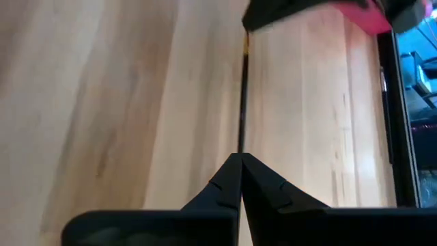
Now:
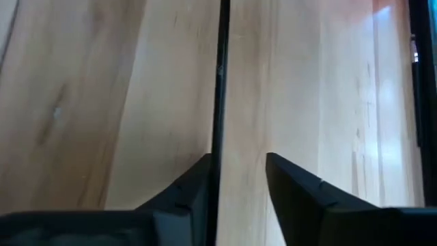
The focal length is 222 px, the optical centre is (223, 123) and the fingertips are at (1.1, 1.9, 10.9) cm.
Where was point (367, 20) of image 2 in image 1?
[341, 58]
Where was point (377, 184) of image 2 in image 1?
[354, 198]
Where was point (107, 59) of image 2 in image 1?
[141, 108]
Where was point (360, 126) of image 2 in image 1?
[338, 148]
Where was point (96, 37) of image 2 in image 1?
[133, 93]
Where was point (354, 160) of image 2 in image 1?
[334, 178]
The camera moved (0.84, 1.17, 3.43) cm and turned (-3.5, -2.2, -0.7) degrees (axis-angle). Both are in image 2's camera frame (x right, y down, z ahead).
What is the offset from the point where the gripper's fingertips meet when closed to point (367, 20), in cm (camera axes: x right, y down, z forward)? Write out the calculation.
Match in image 1: (341, 58)
Lens distortion: small
Corrected for the turn = (341, 58) rotated by (3.5, 2.2, 0.7) degrees = (356, 43)
Disparity in y = 43 - 20 = 23 px
Pixels from centre = 43 - 123 = -80 px
Depth = (focal length * move down - pixels from centre * move ahead) / disparity = (222 * 1.17 - (-80) * 3.43) / 23 = (259.74 - (-274.4)) / 23 = 534.14 / 23 = 23.2 cm
Right of the camera: about 15.3 cm
Down from the camera: about -10.8 cm
Offset = (right, down, depth) - fingertips = (15.3, -10.8, 23.2) - (1.1, 1.9, 10.9) = (14.2, -12.7, 12.3) cm
If I closed now, would that point be between the fingertips? no
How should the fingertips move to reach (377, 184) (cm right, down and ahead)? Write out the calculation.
Match in image 1: (354, 198)
Lens distortion: small
Corrected for the turn = (354, 198) rotated by (3.5, 2.2, 0.7) degrees = (362, 186)
Disparity in x = 362 - 377 = -15 px
Pixels from centre = 362 - 223 = 139 px
Depth = (focal length * move right - pixels from centre * move ahead) / disparity = (222 * 0.84 - 139 * 3.43) / (-15) = (186.48 - 476.77) / (-15) = -290.29 / (-15) = 19.4 cm
Right of the camera: about 13.6 cm
Down from the camera: about 5.4 cm
Offset = (right, down, depth) - fingertips = (13.6, 5.4, 19.4) - (1.1, 1.9, 10.9) = (12.5, 3.5, 8.5) cm
If I closed now, would that point be between the fingertips? no
